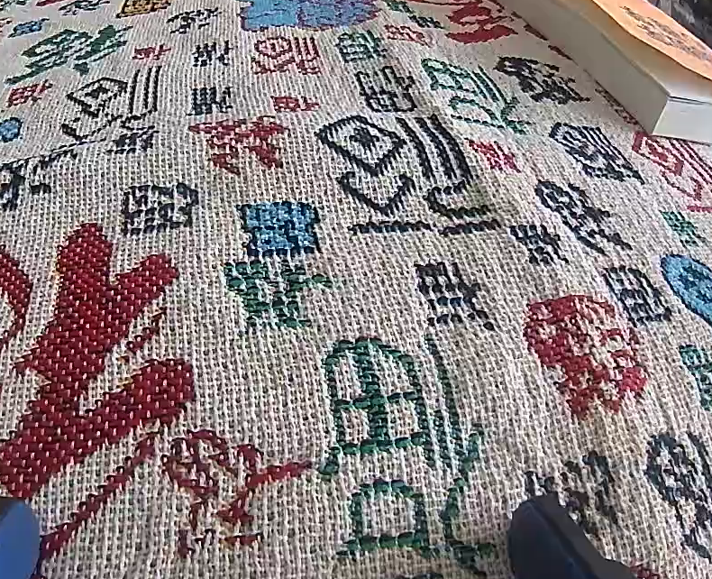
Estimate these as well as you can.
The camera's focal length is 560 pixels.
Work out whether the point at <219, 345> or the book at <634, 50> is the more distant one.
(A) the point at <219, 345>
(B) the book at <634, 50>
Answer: B
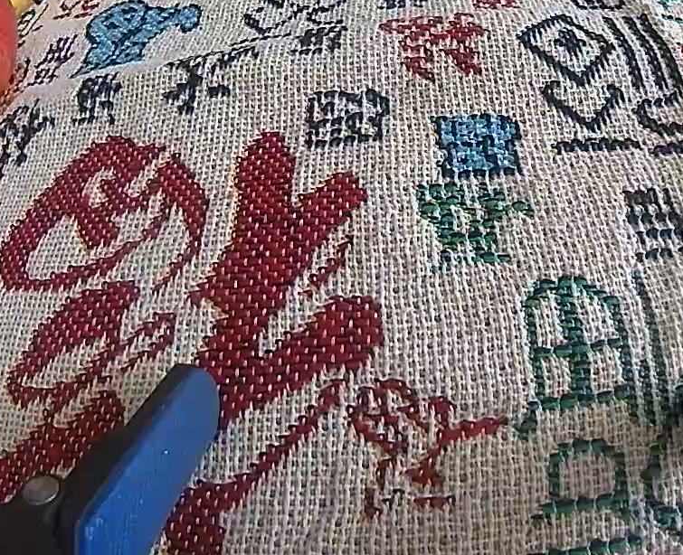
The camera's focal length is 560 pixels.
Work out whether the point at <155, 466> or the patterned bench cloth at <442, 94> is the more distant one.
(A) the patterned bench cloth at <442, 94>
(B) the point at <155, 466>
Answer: A
